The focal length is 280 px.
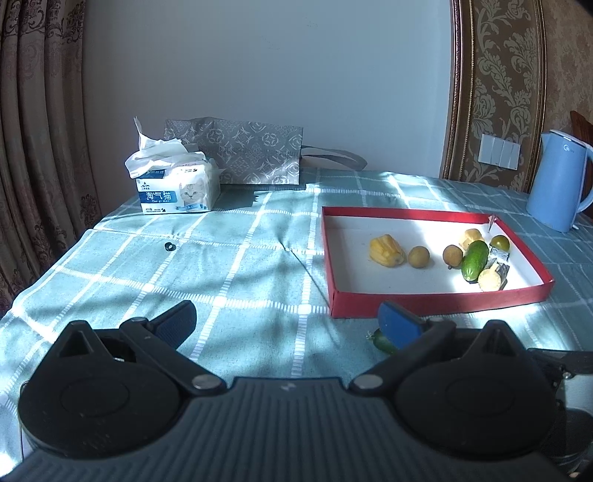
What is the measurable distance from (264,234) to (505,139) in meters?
0.800

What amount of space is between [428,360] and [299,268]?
0.255 meters

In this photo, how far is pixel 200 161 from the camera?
1.419 feet

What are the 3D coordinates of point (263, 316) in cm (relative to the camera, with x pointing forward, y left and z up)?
(25.3, 2.2, -7.7)

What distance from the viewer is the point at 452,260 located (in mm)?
306

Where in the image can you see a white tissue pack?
[176,185]

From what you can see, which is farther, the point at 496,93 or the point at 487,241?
the point at 496,93

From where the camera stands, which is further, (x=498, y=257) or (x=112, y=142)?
(x=112, y=142)

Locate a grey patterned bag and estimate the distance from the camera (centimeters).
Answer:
[245,151], 52.4 centimeters

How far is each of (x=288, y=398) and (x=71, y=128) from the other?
3.718 feet

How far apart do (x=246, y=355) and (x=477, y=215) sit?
41.9 cm

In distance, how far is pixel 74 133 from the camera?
0.751 m

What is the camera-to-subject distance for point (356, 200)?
1.617ft

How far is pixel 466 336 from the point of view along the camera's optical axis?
7.9 cm

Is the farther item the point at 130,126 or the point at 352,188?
the point at 130,126

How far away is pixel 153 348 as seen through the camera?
7.4 cm

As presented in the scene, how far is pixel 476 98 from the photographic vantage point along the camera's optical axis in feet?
1.911

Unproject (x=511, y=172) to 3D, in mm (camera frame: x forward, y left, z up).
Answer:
(666, -732, 205)

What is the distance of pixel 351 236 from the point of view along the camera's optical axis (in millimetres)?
374

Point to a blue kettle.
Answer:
(559, 182)
